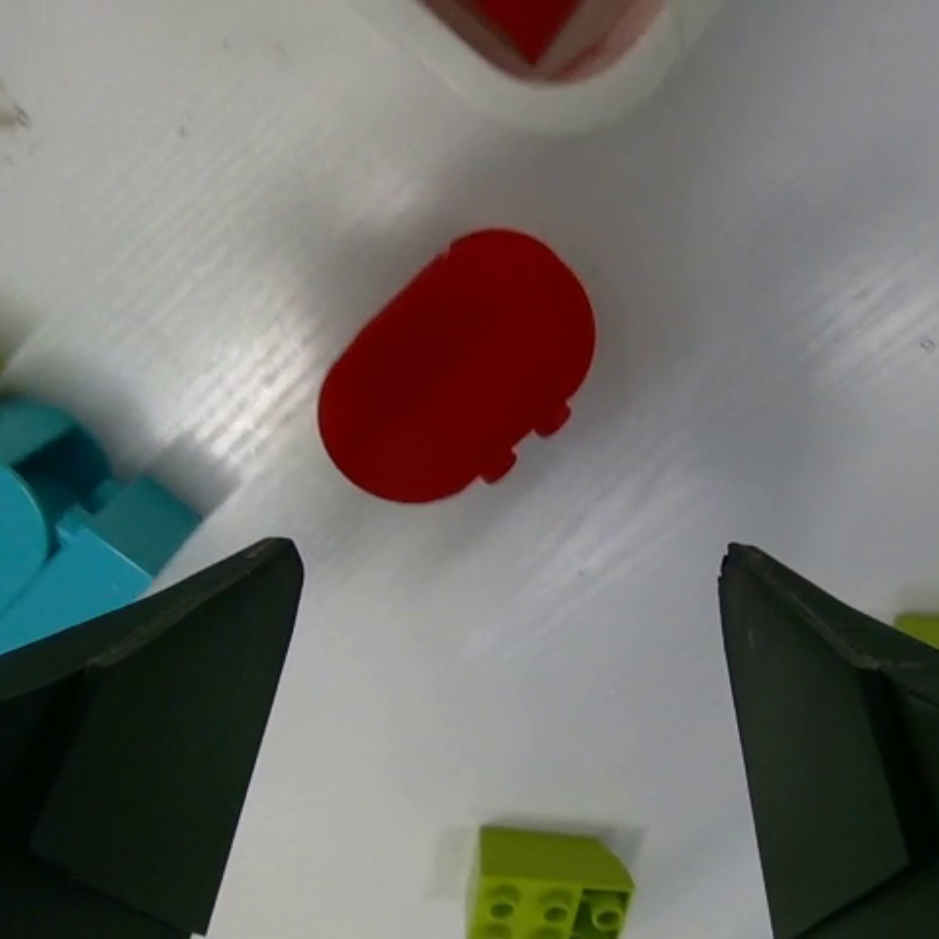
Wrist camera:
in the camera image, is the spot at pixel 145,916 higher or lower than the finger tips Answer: lower
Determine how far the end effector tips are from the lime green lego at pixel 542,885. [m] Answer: 0.129 m
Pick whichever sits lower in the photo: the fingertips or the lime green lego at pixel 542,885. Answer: the lime green lego at pixel 542,885
